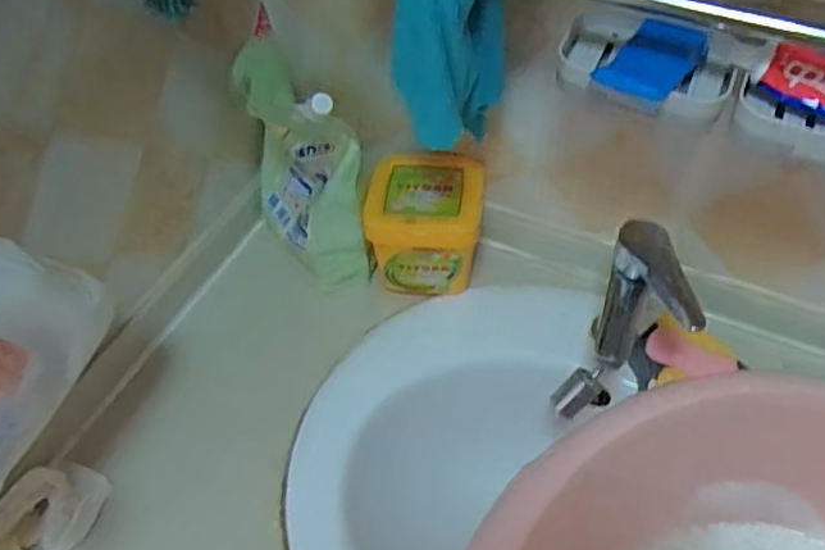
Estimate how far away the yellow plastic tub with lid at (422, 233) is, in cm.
76.1
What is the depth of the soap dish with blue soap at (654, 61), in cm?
53.5
